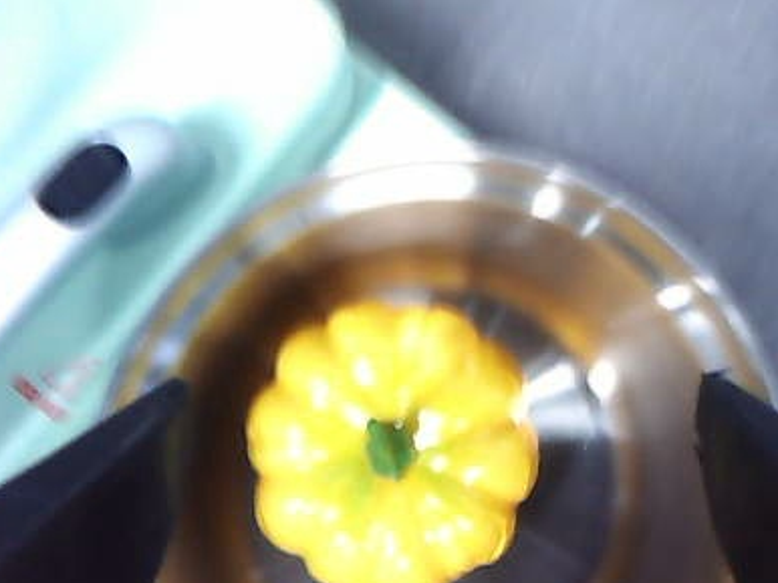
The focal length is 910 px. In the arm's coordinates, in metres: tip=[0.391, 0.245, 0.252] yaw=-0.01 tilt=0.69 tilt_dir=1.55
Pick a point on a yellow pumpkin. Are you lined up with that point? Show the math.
Yellow pumpkin: pixel (390, 452)
Going straight down, the gripper lands at: (435, 446)
Offset right in the picture ≈ -0.011 m
Offset up in the picture ≈ -0.001 m
Picture right, in the arm's axes = (cos(yaw), sin(yaw)) = (cos(-0.01), sin(-0.01)) = (1.000, -0.010)
Picture up, in the arm's axes = (-sin(yaw), cos(yaw)) = (0.010, 1.000)
Move = offset right × picture right + offset up × picture up = -0.011 × (1.000, -0.010) + (-0.001) × (0.010, 1.000) = (-0.011, -0.001) m
Goal = tip + move = (0.391, 0.245) + (-0.011, -0.001) = (0.380, 0.244) m
Distance to move = √((-0.011)² + (-0.001)²) = 0.011 m
Lined up (within 0.02 m)? 0.011 < 0.02, so yes
